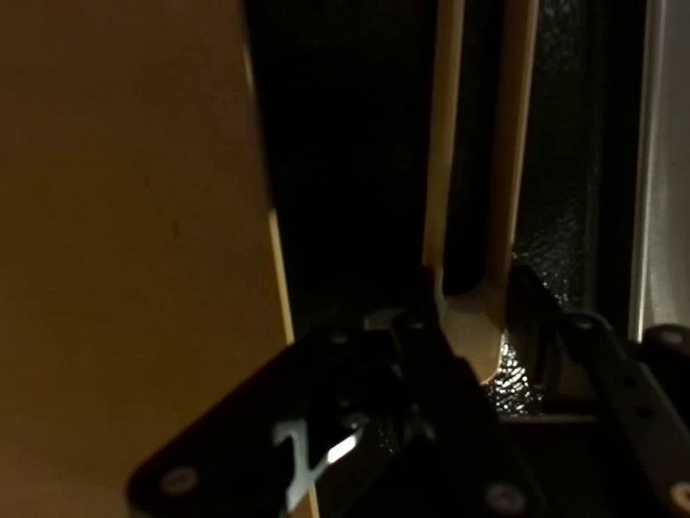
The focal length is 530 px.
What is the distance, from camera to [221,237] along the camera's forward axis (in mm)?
155

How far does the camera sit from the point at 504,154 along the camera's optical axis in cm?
15.9

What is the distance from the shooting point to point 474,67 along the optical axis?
156mm

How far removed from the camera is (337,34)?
0.14m

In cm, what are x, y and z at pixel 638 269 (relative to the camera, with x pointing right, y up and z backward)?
(10.1, -0.4, -17.6)

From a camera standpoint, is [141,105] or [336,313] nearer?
[141,105]

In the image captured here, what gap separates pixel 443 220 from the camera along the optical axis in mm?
157

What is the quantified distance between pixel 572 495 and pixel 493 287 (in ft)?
0.32

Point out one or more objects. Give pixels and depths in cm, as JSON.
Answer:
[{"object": "wooden side panel", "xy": [93, 216], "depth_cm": 14.8}]

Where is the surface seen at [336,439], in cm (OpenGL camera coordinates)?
(-0.2, -4.1, -12.1)

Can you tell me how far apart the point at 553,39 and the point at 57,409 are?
190mm

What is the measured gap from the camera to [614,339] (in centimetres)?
11.6

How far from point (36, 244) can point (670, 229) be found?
0.20 metres

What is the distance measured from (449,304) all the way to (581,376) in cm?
7.2

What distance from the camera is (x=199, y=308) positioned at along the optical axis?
0.527ft

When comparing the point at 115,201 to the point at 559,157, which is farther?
the point at 559,157

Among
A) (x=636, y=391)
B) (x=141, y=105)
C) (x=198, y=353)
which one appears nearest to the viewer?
(x=636, y=391)

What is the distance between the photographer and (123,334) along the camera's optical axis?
0.16 metres
